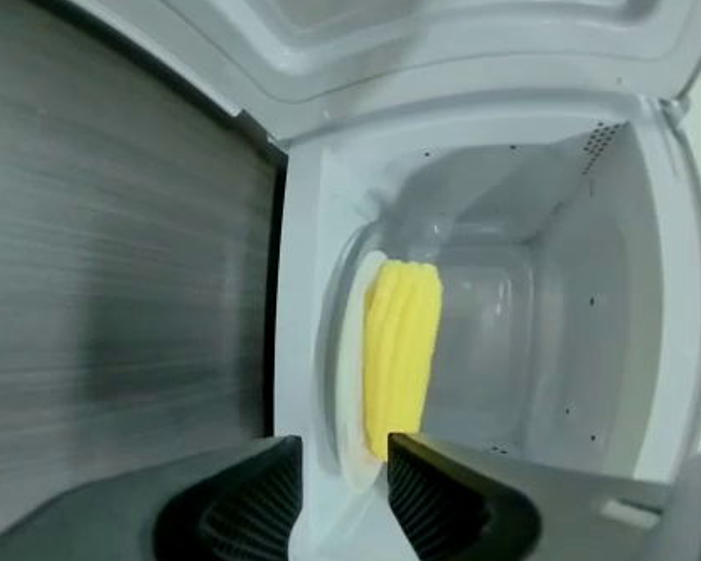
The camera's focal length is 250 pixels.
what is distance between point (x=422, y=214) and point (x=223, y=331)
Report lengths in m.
0.243 m.
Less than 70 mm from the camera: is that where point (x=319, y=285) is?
No.
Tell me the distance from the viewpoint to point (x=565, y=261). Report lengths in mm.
228 mm.
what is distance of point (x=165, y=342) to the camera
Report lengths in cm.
10.1 cm.
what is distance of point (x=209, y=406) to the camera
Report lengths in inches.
4.6 in.
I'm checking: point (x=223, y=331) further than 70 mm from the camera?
Yes.
